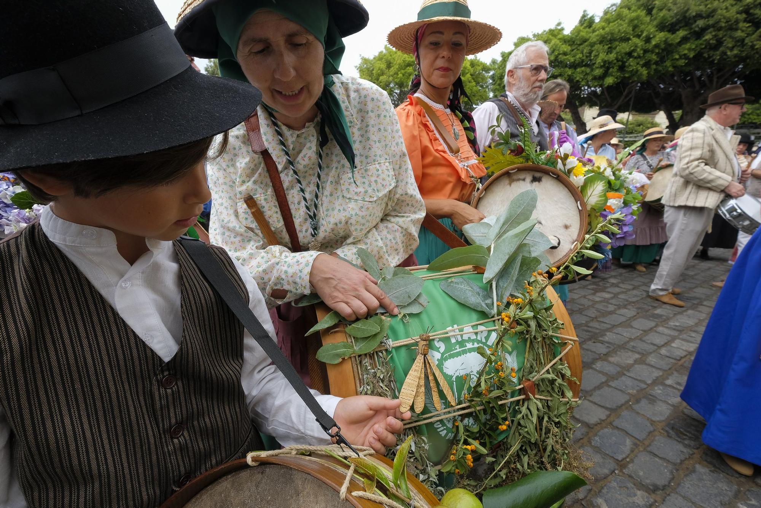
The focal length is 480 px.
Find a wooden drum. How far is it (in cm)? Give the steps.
Location: (550, 205)
Endpoints: (494, 176), (585, 232)
Size in pixels = √((585 - 494)² + (232 - 176)²) = 107 px
Physical size ≈ 29.0 cm
Distance from the camera = focal length × physical size / size in pixels = 480 × 29.0 / 107 = 130.1 cm
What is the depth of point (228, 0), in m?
0.815
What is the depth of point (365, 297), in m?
0.832
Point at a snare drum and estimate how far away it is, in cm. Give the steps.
Location: (440, 351)
Endpoints: (326, 367), (575, 335)
Size in pixels = √((575 - 326)² + (367 - 335)²) = 251 px
Physical size ≈ 43.1 cm
Distance from the camera = focal length × physical size / size in pixels = 480 × 43.1 / 251 = 82.4 cm
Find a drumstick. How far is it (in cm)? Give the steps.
Location: (261, 220)
Endpoints: (245, 195), (274, 244)
Size in pixels = √((274 - 245)² + (244 - 195)²) = 57 px
Physical size ≈ 11.5 cm
Distance from the camera = focal length × physical size / size in pixels = 480 × 11.5 / 57 = 96.8 cm
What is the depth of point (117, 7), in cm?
55.6
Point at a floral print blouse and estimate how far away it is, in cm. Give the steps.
Location: (341, 198)
Endpoints: (210, 239), (405, 157)
Size in pixels = √((405 - 210)² + (239 - 157)²) = 212 px
Physical size ≈ 43.9 cm
Distance from the camera = focal length × physical size / size in pixels = 480 × 43.9 / 212 = 99.4 cm
